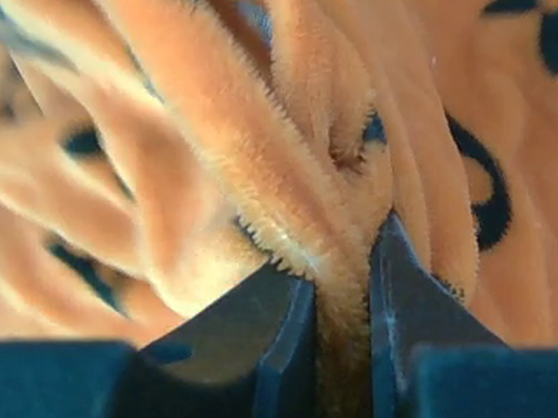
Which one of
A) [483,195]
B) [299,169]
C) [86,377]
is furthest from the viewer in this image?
[483,195]

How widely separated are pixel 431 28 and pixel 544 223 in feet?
0.31

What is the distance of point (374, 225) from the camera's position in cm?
13.1

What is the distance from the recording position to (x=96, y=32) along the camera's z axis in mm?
225

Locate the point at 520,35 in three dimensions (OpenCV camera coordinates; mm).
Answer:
(100, -72, 265)

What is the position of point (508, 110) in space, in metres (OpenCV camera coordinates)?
(0.091, -0.039, 0.260)

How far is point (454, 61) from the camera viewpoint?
0.27 m

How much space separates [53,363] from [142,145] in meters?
0.22

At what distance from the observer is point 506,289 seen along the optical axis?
0.24 m

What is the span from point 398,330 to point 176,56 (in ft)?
0.28

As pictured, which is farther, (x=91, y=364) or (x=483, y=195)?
(x=483, y=195)

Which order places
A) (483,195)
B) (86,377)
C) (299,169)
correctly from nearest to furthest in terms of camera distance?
(86,377), (299,169), (483,195)

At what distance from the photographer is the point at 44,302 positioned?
351 millimetres

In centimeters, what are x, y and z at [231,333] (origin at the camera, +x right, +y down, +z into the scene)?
(-0.5, 1.5, 8.6)

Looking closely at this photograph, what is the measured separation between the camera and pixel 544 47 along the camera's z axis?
260 millimetres

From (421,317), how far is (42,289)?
29.5cm

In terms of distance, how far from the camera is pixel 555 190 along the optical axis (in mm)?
250

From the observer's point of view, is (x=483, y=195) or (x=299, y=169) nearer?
(x=299, y=169)

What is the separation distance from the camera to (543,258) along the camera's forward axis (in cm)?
24.4

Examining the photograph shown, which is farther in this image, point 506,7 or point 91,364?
point 506,7

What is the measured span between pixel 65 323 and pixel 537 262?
223mm

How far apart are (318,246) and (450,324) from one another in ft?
0.12

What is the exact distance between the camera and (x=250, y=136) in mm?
130
